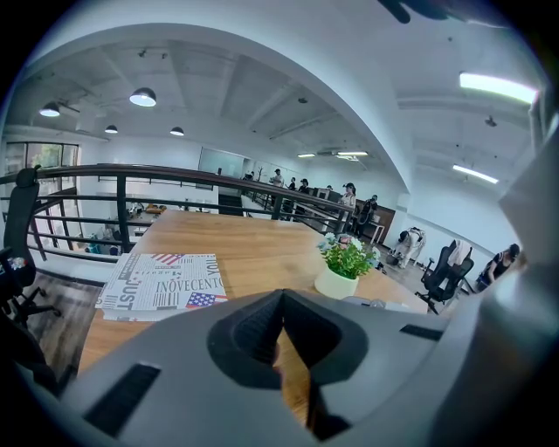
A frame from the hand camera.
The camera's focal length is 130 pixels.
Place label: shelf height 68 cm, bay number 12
Input: camera to the small potted plant at (342,266) longer than camera to the printed newspaper at (164,280)?
Output: yes
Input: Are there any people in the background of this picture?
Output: Yes, several people can be seen in the background.
Input: I need the actual distance from the printed newspaper at (164,280) to the small potted plant at (342,266), not the on-screen one. [m]
Output: 0.42
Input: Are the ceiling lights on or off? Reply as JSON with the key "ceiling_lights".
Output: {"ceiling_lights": "on"}
Input: What's the camera's distance to pixel (223,241)? [m]
Output: 0.49
Input: Find the depth of pixel (299,171). [m]
Output: 5.49
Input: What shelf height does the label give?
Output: 68 cm
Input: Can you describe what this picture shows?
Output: A gripper is held over a wooden table with a printed paper and a potted plant on it, in a large white room with railings, office chairs and people in the background.
